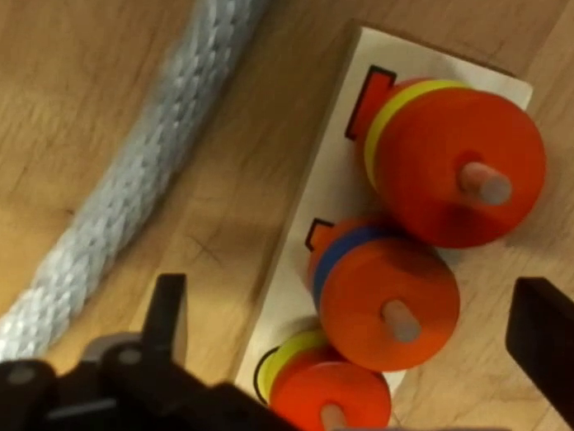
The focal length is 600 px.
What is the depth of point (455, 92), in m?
0.147
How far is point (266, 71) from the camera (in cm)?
18.2
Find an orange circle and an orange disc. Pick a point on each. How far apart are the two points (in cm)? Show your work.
Orange circle: at (460, 127), depth ≈ 13.9 cm
Orange disc: at (321, 381), depth ≈ 17.9 cm
Offset across the image ≈ 7.4 cm
Depth offset = 17.9 − 13.9 = 4.0 cm
Straight-line distance = √(offset across the image² + depth offset²) = √(7.4² + 4.0²) = 8.4 cm
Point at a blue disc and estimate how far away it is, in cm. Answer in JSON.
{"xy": [364, 234], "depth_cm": 17.0}
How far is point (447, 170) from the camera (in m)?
0.140
